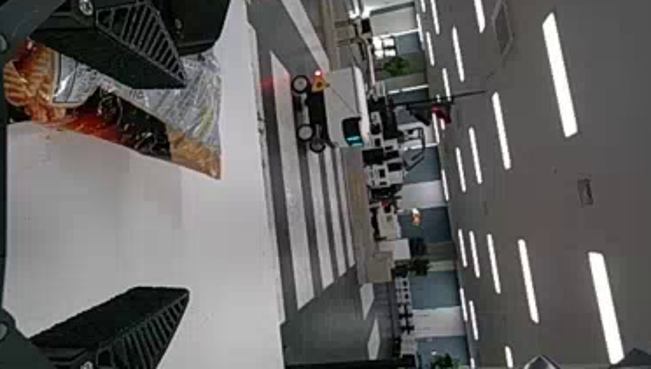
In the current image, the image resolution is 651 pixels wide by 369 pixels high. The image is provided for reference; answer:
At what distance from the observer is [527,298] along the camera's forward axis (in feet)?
19.568

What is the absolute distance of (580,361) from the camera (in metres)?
4.350

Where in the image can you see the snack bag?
(97, 109)

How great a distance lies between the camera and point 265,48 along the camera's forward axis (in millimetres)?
3247

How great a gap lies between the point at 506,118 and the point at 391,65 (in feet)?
14.963

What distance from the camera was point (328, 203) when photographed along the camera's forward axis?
4862 millimetres

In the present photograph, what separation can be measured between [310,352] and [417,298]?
8192mm

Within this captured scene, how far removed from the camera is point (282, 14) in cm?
395.1

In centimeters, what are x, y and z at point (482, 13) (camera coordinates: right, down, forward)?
(256.0, -280.8, 619.0)

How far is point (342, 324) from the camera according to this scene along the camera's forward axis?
15.463 feet

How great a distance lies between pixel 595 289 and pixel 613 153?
143.2 cm

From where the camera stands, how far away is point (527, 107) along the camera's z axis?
4914 mm

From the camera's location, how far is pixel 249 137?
1.934 feet

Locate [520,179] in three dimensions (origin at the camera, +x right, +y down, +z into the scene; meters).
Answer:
(2.915, -0.078, 5.666)

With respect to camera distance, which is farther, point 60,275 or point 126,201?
point 126,201

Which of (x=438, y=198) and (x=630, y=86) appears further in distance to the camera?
(x=438, y=198)

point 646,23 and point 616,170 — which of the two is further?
point 616,170

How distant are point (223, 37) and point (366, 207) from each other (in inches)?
300.05
